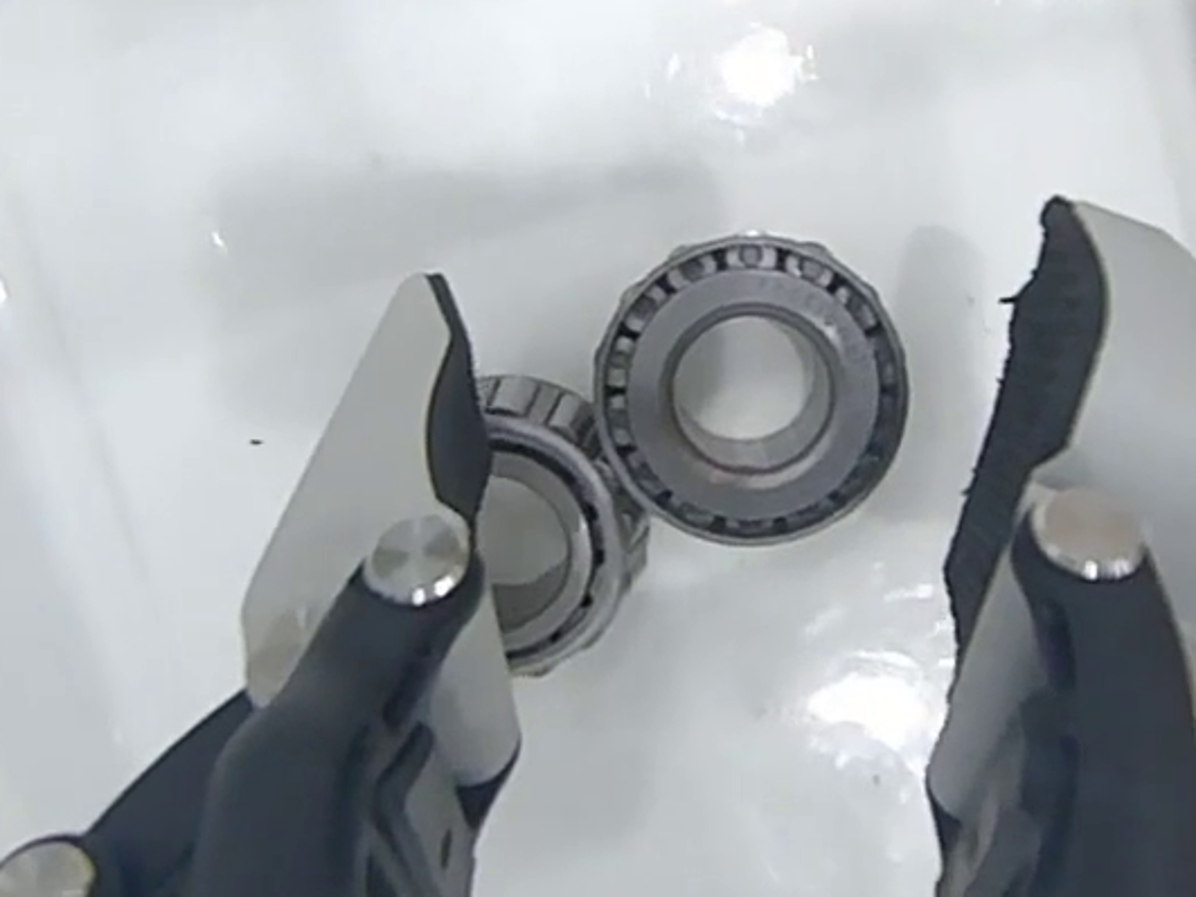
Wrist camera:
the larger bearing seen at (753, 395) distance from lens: 0.14 m.
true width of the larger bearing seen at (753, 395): 0.04 m.
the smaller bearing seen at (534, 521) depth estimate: 0.13 m.
